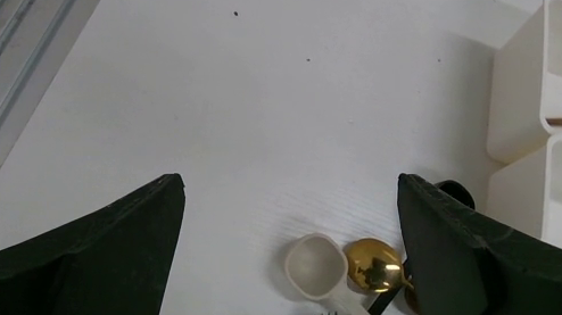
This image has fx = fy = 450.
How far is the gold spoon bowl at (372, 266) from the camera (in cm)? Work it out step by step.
Actual size ~ 4.3 cm
Opposite edges: (367, 238), (381, 292)
Size in pixels = sqrt((381 - 367)**2 + (292 - 238)**2) = 56 px
Distance = focal length * actual size / size in pixels = 450 * 4.3 / 56 = 34.6 cm
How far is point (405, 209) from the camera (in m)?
0.137
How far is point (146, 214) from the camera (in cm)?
11.5
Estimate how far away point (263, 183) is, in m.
0.372
